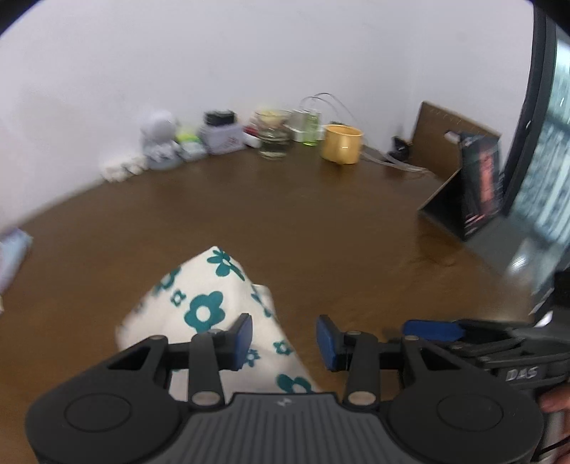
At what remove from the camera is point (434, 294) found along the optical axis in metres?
0.30

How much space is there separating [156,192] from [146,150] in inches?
7.17

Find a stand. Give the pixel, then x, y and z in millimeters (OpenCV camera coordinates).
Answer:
(470, 192), at (316, -112, 362)

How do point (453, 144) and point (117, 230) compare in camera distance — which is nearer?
point (117, 230)

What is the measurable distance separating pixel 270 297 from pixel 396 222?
0.26 metres

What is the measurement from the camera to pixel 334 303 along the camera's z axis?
0.28m

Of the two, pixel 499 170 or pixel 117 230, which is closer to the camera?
pixel 117 230

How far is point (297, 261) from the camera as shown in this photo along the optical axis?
0.33m

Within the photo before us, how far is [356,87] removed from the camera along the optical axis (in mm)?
843

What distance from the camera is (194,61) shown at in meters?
0.48

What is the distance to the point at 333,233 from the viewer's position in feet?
1.23

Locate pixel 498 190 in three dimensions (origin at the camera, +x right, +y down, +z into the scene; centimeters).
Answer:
(49.4, -15.6, 44.9)

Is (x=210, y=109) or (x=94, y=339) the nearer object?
(x=94, y=339)

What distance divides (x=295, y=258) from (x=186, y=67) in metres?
0.54

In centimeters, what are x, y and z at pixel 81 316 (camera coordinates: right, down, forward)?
(-23.3, 6.6, 23.3)

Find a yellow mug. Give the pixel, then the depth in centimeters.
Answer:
[341, 144], 54.9 centimeters

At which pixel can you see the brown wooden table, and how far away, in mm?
[320, 228], 382 mm

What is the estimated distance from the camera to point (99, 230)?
35.4 centimetres

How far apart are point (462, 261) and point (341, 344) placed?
0.35 m

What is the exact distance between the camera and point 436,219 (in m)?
0.43

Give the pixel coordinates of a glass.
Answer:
[272,137]
